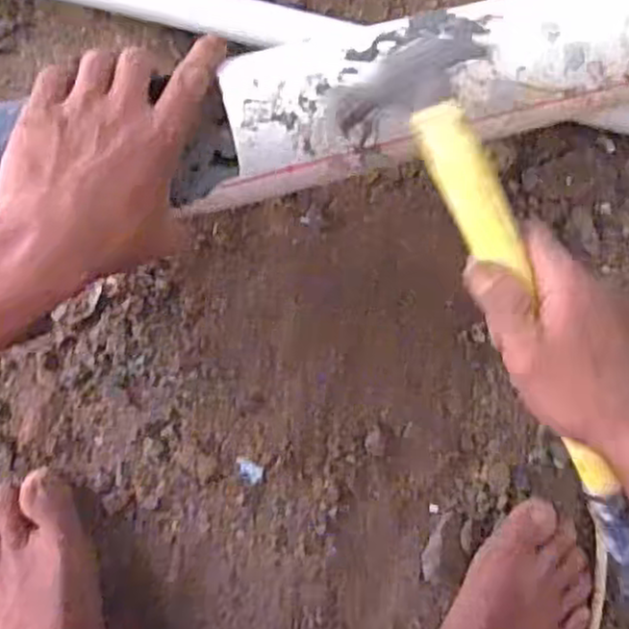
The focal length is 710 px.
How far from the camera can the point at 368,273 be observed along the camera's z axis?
54.4 cm

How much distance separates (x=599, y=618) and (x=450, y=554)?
12.2 centimetres

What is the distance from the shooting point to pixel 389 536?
56.9cm

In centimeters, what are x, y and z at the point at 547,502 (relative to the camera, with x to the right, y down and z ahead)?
(17.8, 13.8, 55.5)

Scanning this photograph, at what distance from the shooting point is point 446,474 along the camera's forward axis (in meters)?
0.563

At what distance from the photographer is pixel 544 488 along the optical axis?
55.6 centimetres

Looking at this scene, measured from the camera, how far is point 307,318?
548mm

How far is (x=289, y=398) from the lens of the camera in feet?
1.813

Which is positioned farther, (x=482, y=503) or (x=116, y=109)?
(x=482, y=503)

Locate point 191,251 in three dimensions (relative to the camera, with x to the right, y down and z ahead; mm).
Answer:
(-87, -49, 537)

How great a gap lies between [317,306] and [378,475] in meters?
0.134

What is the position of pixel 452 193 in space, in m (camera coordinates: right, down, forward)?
(0.073, -0.064, 0.364)

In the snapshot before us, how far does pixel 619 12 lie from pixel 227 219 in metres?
0.309

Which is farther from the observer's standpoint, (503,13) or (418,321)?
(418,321)

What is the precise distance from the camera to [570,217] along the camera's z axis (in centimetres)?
52.9

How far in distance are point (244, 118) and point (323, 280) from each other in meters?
0.178

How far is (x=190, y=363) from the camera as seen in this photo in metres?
0.553

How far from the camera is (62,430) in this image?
21.66 inches

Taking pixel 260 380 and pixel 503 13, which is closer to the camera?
pixel 503 13

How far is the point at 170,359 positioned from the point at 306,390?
101 millimetres

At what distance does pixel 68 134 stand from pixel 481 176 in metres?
0.211
